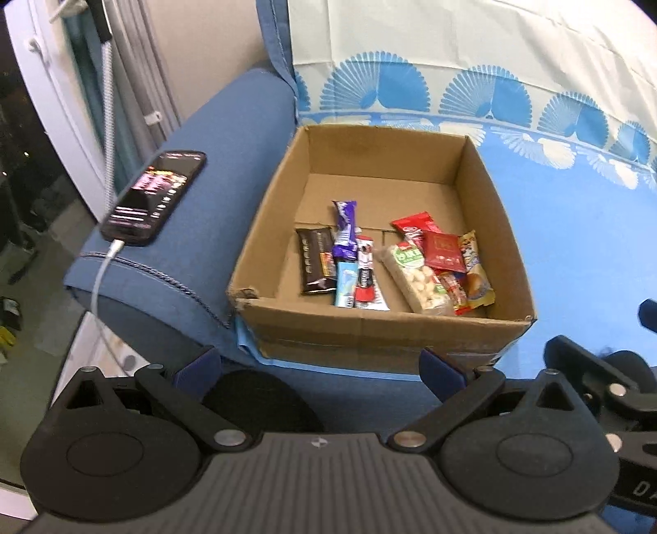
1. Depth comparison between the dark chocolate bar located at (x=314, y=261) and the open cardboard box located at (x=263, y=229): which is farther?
Probably the dark chocolate bar.
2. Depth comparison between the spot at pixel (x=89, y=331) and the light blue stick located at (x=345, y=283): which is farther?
Probably the spot at pixel (x=89, y=331).
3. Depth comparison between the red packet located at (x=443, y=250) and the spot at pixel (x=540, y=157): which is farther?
Probably the spot at pixel (x=540, y=157).
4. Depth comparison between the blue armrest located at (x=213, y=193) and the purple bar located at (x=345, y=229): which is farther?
Probably the purple bar.
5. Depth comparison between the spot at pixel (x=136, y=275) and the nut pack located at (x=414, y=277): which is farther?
Probably the nut pack located at (x=414, y=277).
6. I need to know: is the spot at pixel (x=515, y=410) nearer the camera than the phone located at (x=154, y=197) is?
yep
